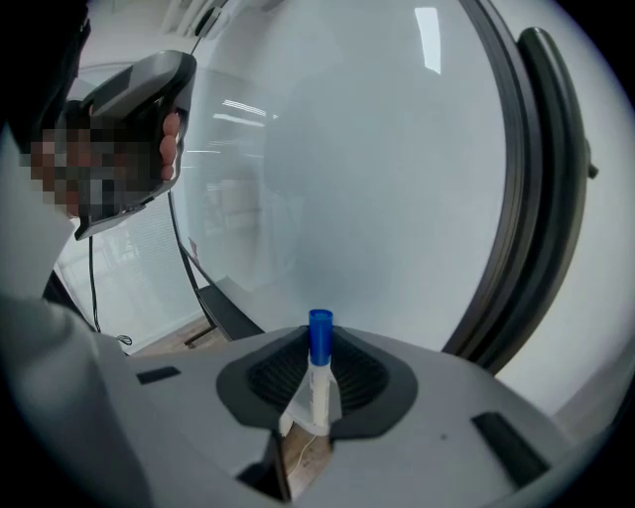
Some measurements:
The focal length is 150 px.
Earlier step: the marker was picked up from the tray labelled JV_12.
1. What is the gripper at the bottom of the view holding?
A marker with a blue cap
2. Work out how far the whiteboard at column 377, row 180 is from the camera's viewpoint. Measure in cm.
8cm
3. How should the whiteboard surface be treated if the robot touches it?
Press only lightly so the glossy surface doesn't get scratched.
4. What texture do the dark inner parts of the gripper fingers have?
Fine ridges
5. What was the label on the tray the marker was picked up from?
The tray was labelled JV_12.
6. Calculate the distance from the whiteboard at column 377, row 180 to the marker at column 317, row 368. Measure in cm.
15cm
